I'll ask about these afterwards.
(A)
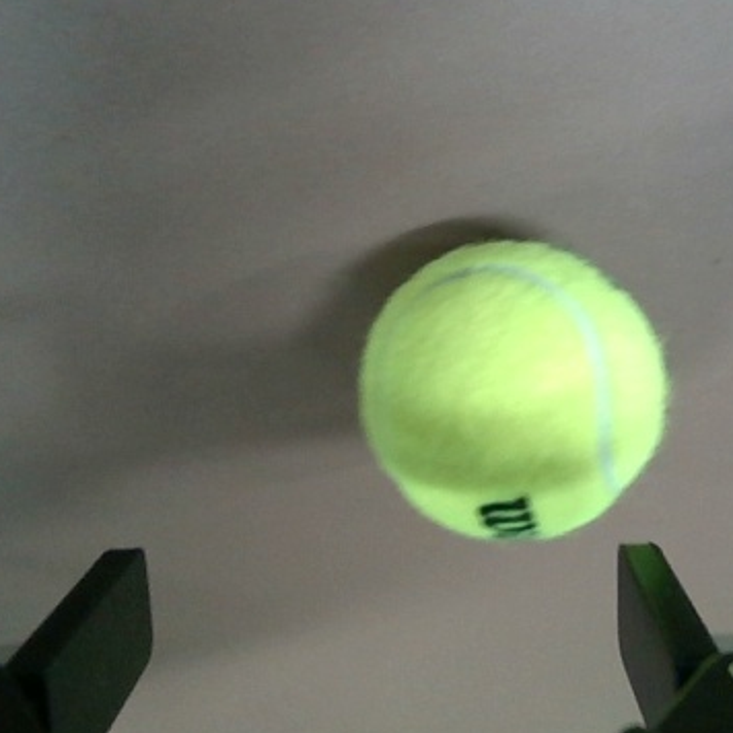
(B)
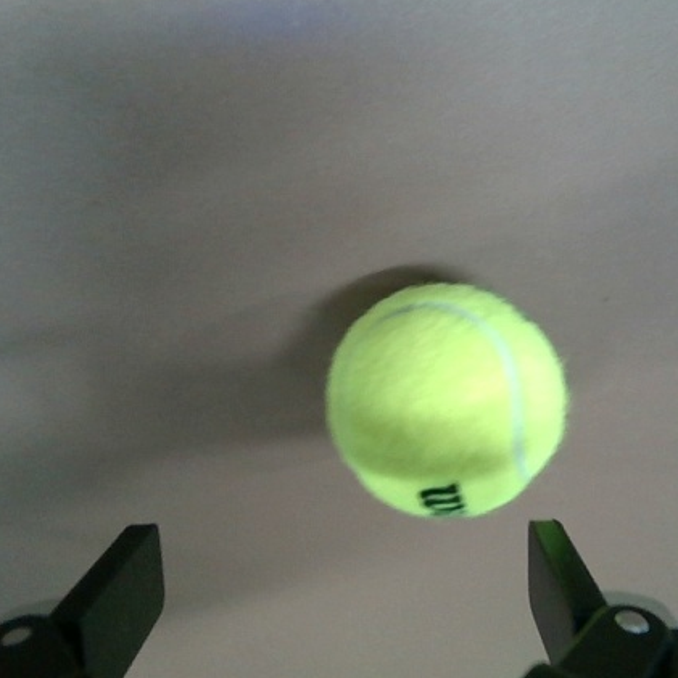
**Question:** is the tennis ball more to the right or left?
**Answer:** right

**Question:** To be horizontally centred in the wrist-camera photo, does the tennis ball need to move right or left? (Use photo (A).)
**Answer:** left

